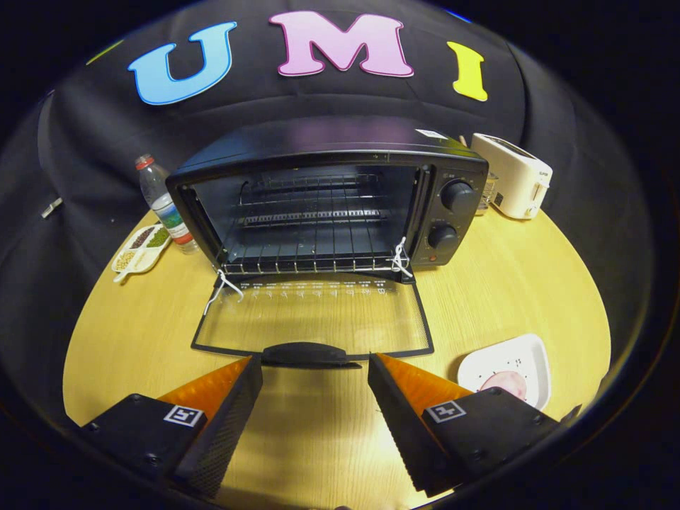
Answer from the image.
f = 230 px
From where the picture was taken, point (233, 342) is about 0.257m away.
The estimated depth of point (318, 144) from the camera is 0.193m.
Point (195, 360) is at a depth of 0.235m.
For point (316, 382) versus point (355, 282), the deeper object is point (355, 282).
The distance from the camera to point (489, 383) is 0.196m.
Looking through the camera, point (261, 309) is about 0.291m away.
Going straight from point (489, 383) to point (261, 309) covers 0.324m.
